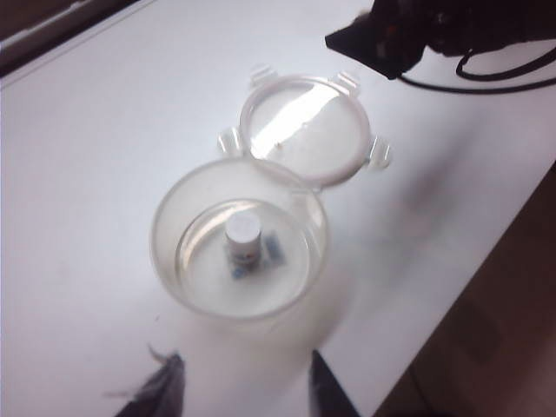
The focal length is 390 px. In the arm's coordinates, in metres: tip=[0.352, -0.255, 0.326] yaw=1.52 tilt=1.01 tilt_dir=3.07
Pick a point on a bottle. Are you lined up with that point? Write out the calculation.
Bottle: pixel (244, 239)
Going straight down, the gripper lands at: (256, 411)
Gap right in the image ≈ -0.018 m
Gap up in the image ≈ 0.130 m
Image right, in the arm's axes = (cos(yaw), sin(yaw)) = (cos(1.52), sin(1.52)) = (0.051, 0.999)
Image up, in the arm's axes = (-sin(yaw), cos(yaw)) = (-0.999, 0.051)
Move = gap right · image right + gap up · image up = -0.018 · (0.051, 0.999) + 0.130 · (-0.999, 0.051) = (-0.131, -0.011) m
Target = tip + move = (0.352, -0.255) + (-0.131, -0.011) = (0.221, -0.266) m
Distance to move = √((-0.131)² + (-0.011)²) = 0.131 m
Lined up (within 0.02 m)? 0.131 ≥ 0.02, so no
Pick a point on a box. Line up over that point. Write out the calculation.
Box: pixel (174, 261)
Going straight down, the gripper lands at: (256, 411)
Gap right in the image ≈ -0.091 m
Gap up in the image ≈ 0.132 m
Image right, in the arm's axes = (cos(yaw), sin(yaw)) = (cos(1.52), sin(1.52)) = (0.051, 0.999)
Image up, in the arm's axes = (-sin(yaw), cos(yaw)) = (-0.999, 0.051)
Move = gap right · image right + gap up · image up = -0.091 · (0.051, 0.999) + 0.132 · (-0.999, 0.051) = (-0.137, -0.084) m
Target = tip + move = (0.352, -0.255) + (-0.137, -0.084) = (0.215, -0.339) m
Distance to move = √((-0.137)² + (-0.084)²) = 0.161 m
Lined up to begin with (within 0.02 m)? 0.161 ≥ 0.02, so no
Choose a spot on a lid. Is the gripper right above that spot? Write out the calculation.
Lid: pixel (303, 131)
Going straight down, the gripper lands at: (256, 411)
Gap right in the image ≈ 0.040 m
Gap up in the image ≈ 0.301 m
Image right, in the arm's axes = (cos(yaw), sin(yaw)) = (cos(1.52), sin(1.52)) = (0.051, 0.999)
Image up, in the arm's axes = (-sin(yaw), cos(yaw)) = (-0.999, 0.051)
Move = gap right · image right + gap up · image up = 0.040 · (0.051, 0.999) + 0.301 · (-0.999, 0.051) = (-0.299, 0.055) m
Target = tip + move = (0.352, -0.255) + (-0.299, 0.055) = (0.053, -0.200) m
Distance to move = √((-0.299)² + 0.055²) = 0.304 m
Lined up (within 0.02 m)? 0.304 ≥ 0.02, so no
